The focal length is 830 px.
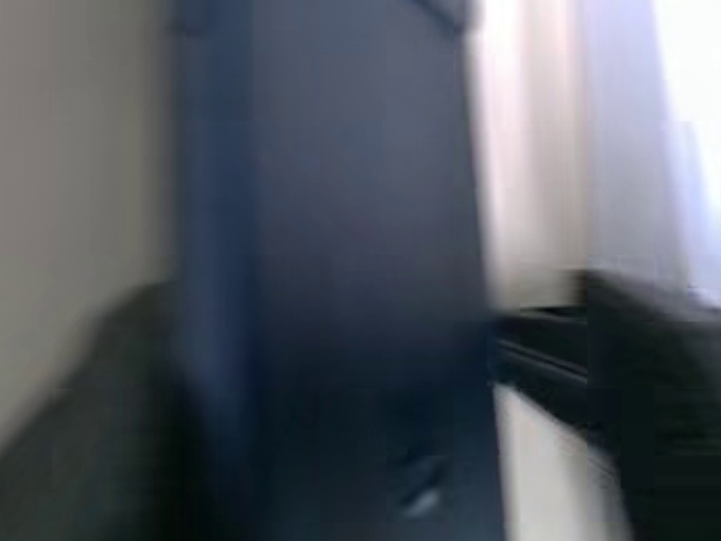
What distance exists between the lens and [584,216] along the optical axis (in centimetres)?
19.0

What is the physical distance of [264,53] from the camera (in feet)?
0.290

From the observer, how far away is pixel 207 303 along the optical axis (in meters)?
0.077

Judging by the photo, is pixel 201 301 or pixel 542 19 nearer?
pixel 201 301

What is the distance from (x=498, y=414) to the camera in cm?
14.8

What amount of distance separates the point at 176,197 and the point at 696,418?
5.2 centimetres

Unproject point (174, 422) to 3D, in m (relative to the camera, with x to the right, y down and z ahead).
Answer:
(-0.017, 0.014, 0.074)

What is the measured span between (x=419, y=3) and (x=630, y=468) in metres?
0.084

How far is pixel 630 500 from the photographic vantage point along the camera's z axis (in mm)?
84

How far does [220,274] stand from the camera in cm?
7.8

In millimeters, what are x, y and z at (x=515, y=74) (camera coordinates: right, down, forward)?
(33, -43, 178)

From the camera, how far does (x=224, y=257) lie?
7.8 cm

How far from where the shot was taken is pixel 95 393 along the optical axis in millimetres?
72

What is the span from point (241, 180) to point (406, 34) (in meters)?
0.060

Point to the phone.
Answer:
(341,241)

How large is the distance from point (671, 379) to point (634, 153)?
0.136 meters
